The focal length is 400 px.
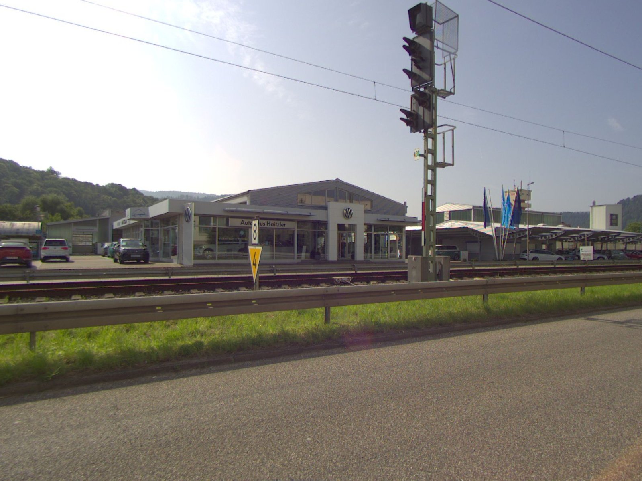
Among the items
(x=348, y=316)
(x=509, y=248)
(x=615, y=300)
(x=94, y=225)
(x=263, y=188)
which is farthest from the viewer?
(x=94, y=225)

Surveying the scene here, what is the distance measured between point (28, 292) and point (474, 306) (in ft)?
29.6

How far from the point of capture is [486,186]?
46.1 metres

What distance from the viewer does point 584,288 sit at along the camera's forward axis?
37.1 feet

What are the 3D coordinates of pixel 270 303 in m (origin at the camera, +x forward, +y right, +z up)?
(5.77, -0.75, -0.88)

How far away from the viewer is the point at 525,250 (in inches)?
1660

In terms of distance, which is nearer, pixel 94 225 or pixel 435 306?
pixel 435 306

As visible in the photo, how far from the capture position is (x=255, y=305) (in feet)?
18.5

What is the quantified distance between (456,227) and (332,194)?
2108 cm

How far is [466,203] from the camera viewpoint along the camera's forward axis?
213 ft

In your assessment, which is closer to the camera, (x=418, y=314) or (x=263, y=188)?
(x=418, y=314)

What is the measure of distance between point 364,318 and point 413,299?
228 centimetres

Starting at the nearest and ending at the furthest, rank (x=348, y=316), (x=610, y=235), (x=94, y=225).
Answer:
(x=348, y=316), (x=94, y=225), (x=610, y=235)

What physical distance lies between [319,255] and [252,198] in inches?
283

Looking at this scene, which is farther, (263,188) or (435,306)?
(263,188)

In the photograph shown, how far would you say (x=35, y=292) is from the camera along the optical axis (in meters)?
7.88

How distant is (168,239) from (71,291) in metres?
20.5

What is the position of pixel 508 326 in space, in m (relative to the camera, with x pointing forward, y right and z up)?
(7.21, 3.34, -1.48)

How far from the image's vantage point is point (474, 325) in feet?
23.8

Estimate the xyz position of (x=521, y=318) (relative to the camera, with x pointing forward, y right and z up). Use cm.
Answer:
(804, 397, -148)

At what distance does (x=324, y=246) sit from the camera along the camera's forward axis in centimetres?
3271

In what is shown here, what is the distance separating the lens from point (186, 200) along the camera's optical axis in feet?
82.6

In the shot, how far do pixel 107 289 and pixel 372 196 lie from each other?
29.0m
